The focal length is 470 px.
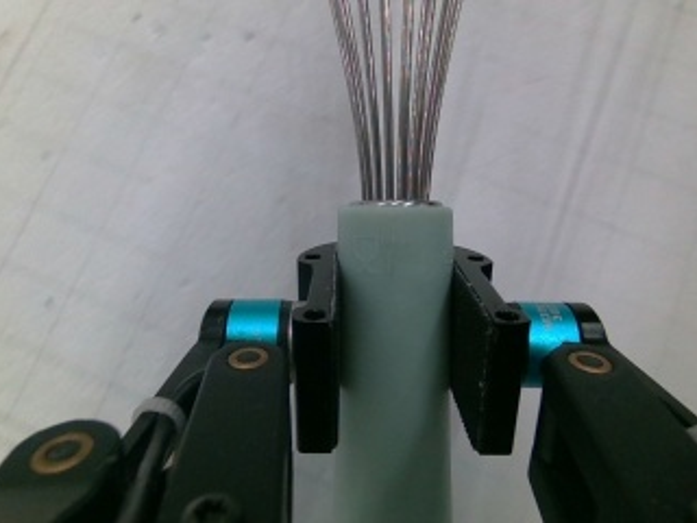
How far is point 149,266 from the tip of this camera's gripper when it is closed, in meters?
0.074

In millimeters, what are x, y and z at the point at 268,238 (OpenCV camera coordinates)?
(-24, -7, 143)

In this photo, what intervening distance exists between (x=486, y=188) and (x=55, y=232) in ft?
0.437

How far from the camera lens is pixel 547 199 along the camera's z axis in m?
0.144

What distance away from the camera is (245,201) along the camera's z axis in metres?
0.145

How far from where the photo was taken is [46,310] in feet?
0.457

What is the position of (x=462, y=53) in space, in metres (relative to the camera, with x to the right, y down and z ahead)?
(0.037, -0.068, 0.154)

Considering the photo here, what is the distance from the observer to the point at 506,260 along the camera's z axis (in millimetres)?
140

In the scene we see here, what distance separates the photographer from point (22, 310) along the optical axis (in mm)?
139

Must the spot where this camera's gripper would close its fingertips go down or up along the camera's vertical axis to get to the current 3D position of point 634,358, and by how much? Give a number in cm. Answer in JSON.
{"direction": "down", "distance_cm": 2.0}

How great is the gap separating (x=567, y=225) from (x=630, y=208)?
2.0 centimetres

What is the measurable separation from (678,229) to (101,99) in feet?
0.607

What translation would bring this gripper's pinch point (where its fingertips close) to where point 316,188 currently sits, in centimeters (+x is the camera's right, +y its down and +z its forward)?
(-1.8, -3.0, 3.2)

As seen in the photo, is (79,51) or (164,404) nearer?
(164,404)

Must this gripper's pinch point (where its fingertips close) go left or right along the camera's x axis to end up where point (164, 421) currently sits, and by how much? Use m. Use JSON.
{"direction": "left", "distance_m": 0.032}

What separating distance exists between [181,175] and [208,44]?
0.152ft

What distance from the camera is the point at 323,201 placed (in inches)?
5.70

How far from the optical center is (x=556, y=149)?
0.147m

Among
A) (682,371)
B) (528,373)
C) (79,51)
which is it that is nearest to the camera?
(528,373)

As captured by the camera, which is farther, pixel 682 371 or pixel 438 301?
pixel 682 371

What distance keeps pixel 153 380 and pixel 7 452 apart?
0.148 ft

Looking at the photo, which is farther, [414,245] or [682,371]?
[682,371]

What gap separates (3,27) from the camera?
0.158m

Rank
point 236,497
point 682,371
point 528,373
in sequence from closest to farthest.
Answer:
point 236,497
point 528,373
point 682,371

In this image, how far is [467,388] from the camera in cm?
7.3

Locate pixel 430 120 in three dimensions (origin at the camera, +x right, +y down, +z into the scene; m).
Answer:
(0.017, -0.029, 0.096)

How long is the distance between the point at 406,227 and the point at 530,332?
0.97 inches
